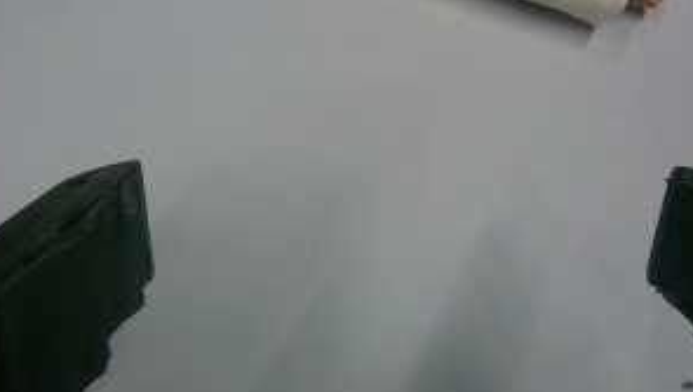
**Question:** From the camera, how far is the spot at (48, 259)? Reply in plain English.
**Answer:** About 0.065 m.

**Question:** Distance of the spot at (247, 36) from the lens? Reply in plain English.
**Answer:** Depth: 0.195 m.

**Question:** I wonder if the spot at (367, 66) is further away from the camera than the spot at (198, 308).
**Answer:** yes

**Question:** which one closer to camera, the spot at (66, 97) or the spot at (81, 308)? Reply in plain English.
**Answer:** The spot at (81, 308) is nearer the lens.

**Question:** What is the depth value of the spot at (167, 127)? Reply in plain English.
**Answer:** I'd say 0.170 m.

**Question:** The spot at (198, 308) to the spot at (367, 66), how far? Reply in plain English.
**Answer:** Approximately 0.104 m.

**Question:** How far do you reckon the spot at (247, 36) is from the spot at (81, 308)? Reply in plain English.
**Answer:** The distance is about 0.146 m.

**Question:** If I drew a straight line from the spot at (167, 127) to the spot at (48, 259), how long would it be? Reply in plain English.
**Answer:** approx 0.112 m

